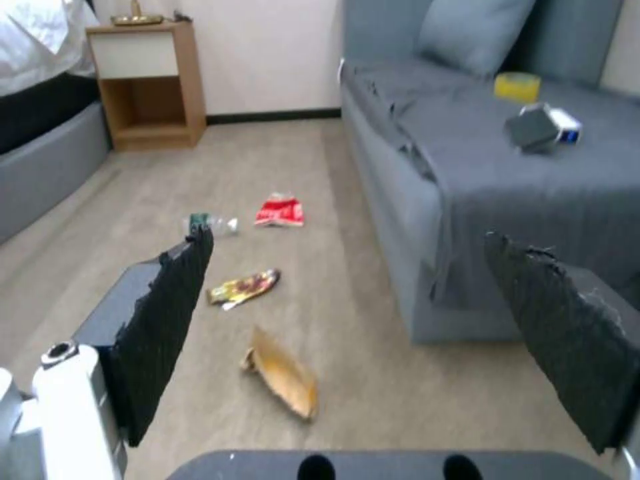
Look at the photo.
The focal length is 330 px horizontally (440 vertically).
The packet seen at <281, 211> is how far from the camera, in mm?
Around 1138 mm
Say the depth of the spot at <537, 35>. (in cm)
Around 115.7 cm
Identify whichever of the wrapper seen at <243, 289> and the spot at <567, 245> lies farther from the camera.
The wrapper seen at <243, 289>
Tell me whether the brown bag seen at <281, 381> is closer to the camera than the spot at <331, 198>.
Yes
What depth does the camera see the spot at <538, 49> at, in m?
Around 1.163 m
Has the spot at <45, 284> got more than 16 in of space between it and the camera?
Yes
